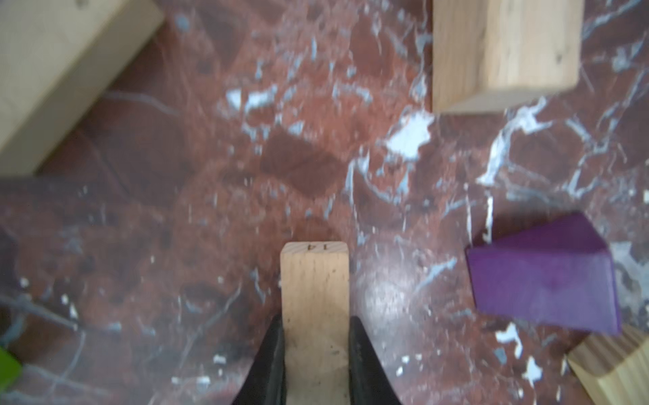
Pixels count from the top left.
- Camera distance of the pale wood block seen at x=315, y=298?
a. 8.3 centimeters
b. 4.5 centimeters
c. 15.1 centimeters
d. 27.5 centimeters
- a
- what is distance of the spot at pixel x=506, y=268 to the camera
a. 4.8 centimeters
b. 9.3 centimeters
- b
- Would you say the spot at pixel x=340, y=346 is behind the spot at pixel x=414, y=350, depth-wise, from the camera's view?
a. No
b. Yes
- a
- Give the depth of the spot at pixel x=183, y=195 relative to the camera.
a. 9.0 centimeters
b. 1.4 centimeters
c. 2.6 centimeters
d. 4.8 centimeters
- a
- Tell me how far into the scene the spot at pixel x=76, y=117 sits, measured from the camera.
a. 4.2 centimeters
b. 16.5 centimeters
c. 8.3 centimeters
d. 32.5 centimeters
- c
